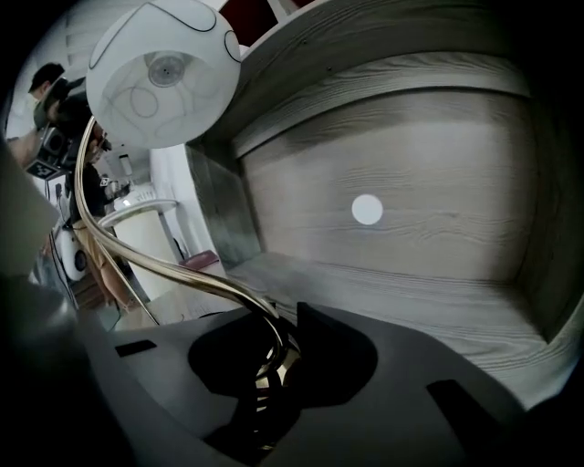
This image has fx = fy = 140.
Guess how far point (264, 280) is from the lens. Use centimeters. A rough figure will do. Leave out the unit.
28

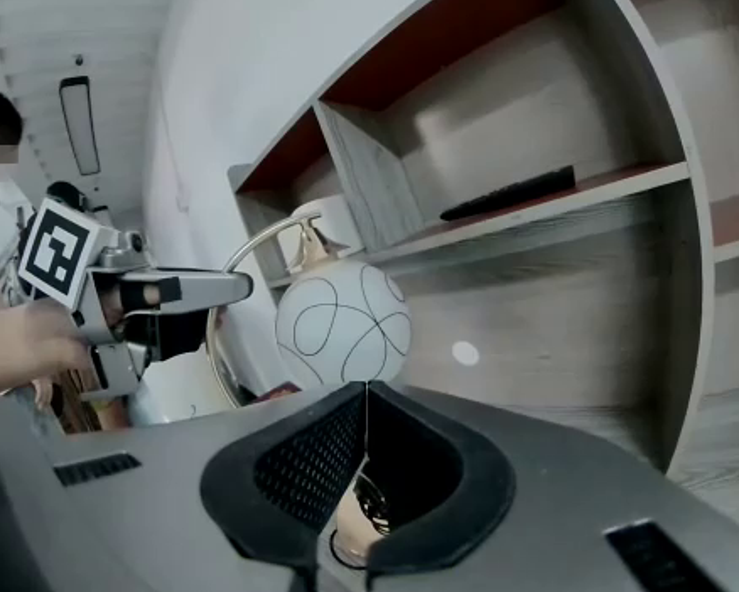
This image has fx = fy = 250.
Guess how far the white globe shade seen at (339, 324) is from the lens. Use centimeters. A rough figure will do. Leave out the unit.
20

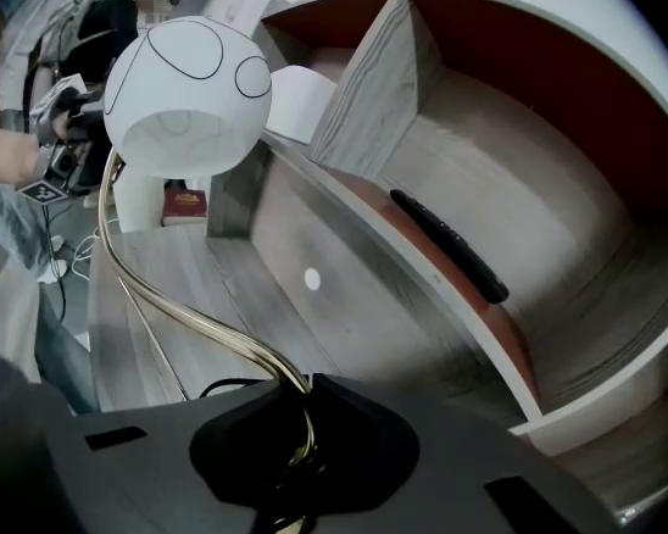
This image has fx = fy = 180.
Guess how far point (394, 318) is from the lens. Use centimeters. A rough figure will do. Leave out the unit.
29

